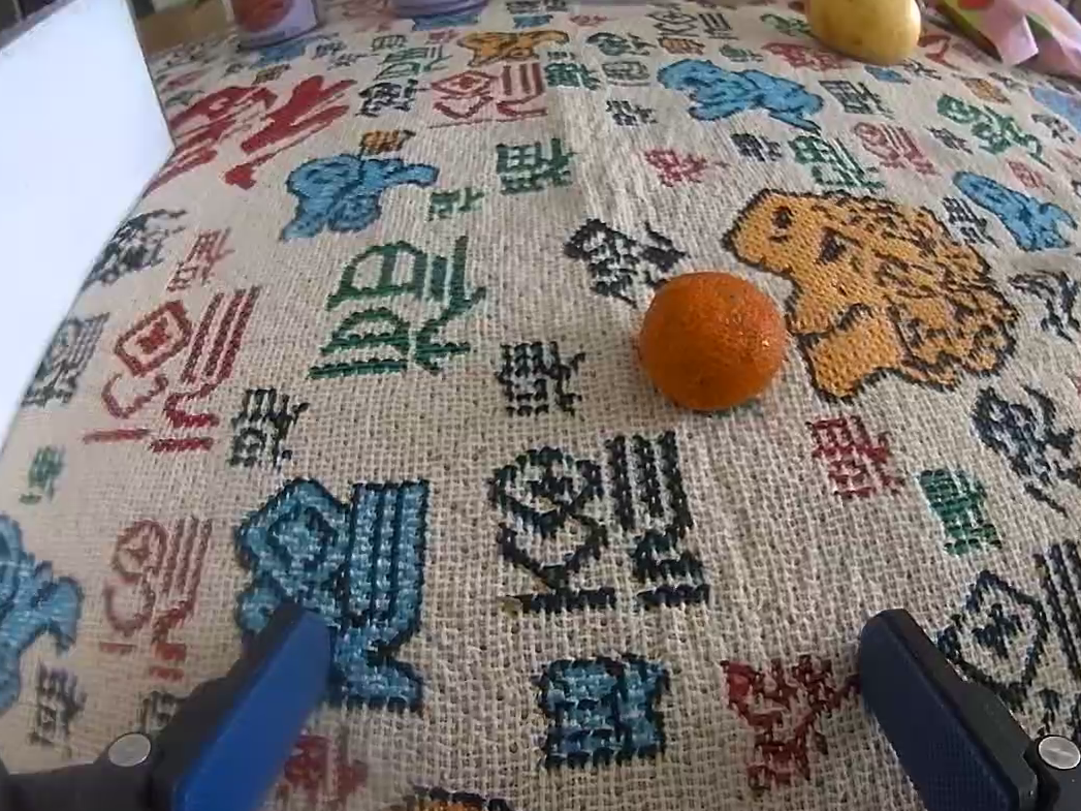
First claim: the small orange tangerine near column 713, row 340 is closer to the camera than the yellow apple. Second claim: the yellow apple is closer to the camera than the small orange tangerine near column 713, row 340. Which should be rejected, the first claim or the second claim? The second claim.
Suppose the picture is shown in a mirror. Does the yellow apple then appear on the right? No.
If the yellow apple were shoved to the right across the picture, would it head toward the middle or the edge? The edge.
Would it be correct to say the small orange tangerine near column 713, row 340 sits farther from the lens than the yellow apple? No.
